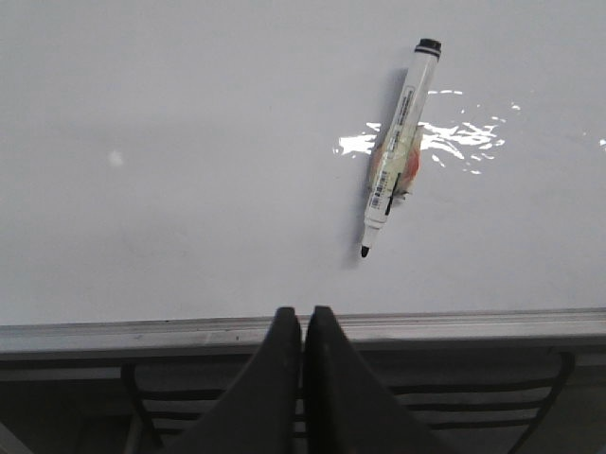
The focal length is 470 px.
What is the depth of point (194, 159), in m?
0.305
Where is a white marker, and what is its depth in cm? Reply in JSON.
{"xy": [401, 134], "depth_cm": 27.8}
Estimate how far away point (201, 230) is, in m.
0.311
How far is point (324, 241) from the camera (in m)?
0.313
